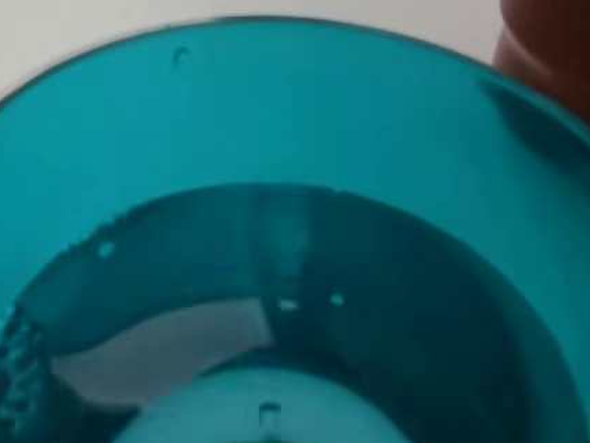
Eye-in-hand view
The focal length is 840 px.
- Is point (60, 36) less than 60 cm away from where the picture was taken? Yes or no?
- Yes.
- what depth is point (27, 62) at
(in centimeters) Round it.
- It's 24 cm away.
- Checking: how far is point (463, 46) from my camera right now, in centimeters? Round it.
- 27 cm, roughly.
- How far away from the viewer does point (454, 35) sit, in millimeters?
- I'd say 269 mm.
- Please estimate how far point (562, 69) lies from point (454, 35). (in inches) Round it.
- Roughly 2 in in a straight line.
